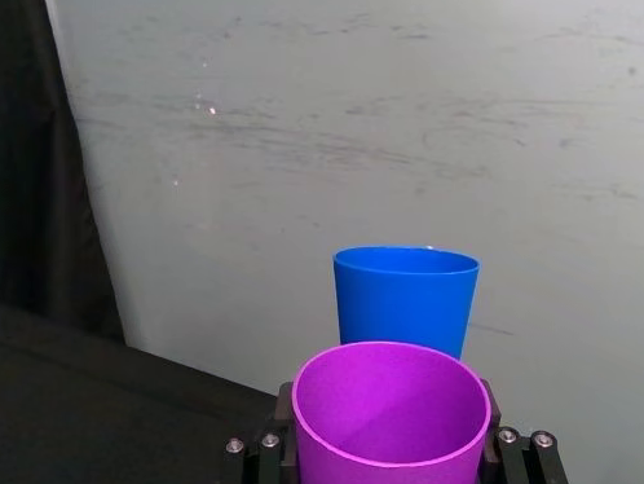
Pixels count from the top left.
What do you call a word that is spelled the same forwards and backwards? A word spelled the same both ways is called a palindrome.
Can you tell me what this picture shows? A gripper is at the bottom of the view with a purple cup between its fingers, and a blue cup is just behind it against a scuffed pale grey surface.
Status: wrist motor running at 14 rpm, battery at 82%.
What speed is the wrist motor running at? The wrist motor is running at 14 rpm.
what is distance of pixel (300, 23) to the camera
Use millimetres. 591 millimeters from the camera.
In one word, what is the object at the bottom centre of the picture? Cup
checking depth order, the blue cup at (406, 295) or pixel (458, 74) nearer the camera? The nearer one is the blue cup at (406, 295).
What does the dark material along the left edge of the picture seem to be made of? It seems to be made of black fabric.
